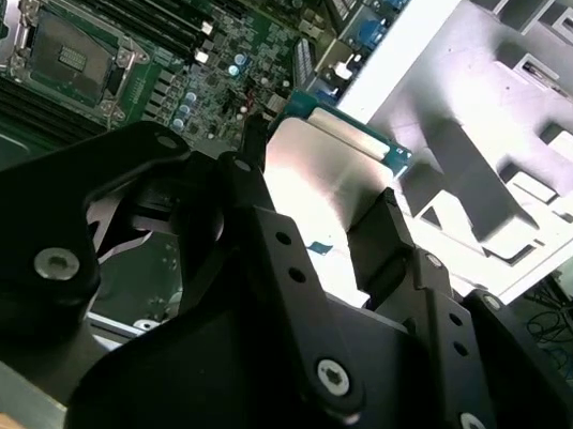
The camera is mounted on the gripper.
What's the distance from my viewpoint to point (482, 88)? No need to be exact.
35 centimeters.

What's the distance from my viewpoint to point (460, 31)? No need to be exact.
32 centimeters.

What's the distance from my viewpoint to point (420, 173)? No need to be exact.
39 centimeters.

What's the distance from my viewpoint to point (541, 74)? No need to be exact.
32 centimeters.

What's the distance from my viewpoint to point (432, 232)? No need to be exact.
40 centimeters.

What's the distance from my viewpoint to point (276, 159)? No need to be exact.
15 centimeters.

